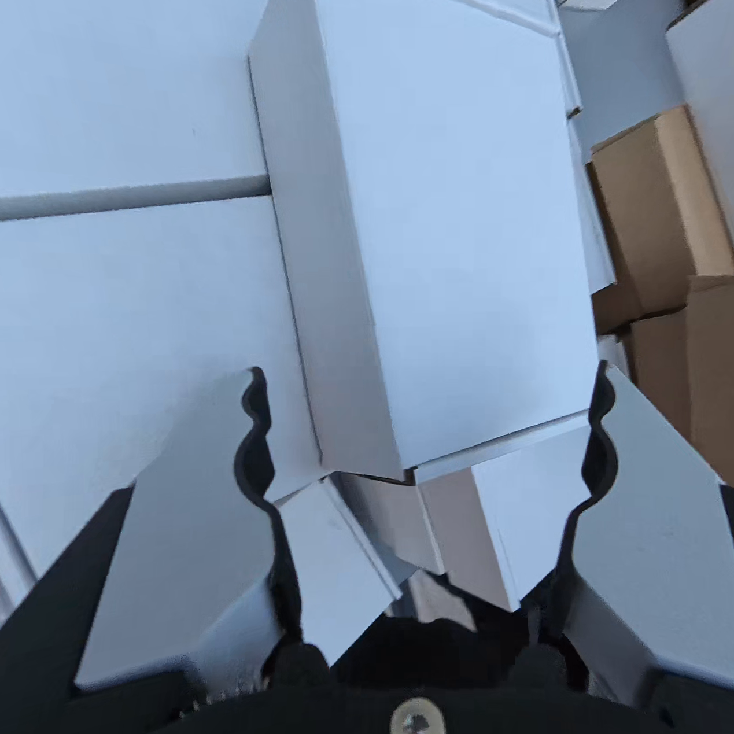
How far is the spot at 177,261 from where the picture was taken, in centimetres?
16.5cm.

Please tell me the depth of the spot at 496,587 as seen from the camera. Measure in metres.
0.226m.

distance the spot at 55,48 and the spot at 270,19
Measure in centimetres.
6.2cm.

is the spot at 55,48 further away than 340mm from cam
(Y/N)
N.

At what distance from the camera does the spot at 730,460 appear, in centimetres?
20.8cm.

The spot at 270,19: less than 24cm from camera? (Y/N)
Y.

